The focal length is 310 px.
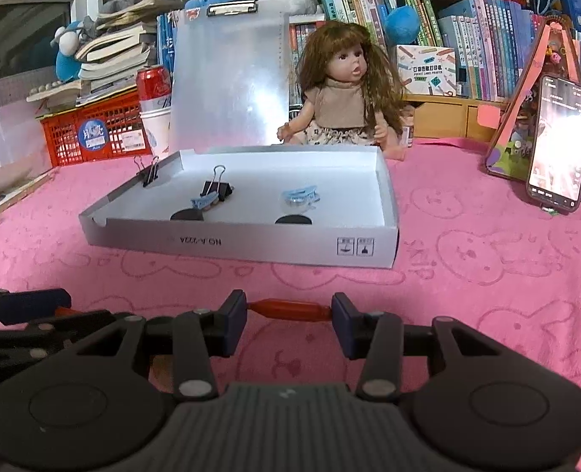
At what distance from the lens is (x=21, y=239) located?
30.9 centimetres

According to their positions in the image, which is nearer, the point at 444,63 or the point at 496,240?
the point at 496,240

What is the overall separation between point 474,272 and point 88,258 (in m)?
0.345

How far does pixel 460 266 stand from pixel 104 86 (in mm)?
710

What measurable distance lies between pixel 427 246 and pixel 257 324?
0.157m

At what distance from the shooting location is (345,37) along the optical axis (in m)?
0.403

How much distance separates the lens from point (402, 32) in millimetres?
455

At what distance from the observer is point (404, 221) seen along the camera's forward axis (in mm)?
290

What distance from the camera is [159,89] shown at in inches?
19.37

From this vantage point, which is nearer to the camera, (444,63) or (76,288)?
(76,288)

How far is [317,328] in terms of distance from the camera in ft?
0.610

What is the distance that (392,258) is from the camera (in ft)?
0.726

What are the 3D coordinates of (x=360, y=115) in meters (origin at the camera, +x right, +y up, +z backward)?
(0.113, 0.193, -0.472)

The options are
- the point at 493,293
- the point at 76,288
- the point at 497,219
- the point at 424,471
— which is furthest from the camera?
the point at 497,219

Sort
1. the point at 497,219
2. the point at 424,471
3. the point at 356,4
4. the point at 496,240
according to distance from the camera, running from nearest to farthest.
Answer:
the point at 424,471 < the point at 496,240 < the point at 497,219 < the point at 356,4

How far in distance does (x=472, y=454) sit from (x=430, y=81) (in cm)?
60.7

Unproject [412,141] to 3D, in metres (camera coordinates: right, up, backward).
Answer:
(0.227, 0.173, -0.533)

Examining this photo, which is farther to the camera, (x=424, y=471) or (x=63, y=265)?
(x=63, y=265)

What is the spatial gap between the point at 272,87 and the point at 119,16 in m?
0.394

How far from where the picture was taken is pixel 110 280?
233 mm

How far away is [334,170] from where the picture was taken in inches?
15.94

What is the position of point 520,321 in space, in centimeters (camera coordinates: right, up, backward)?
(15.3, -5.9, -16.4)

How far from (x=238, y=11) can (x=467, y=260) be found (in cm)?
56.6
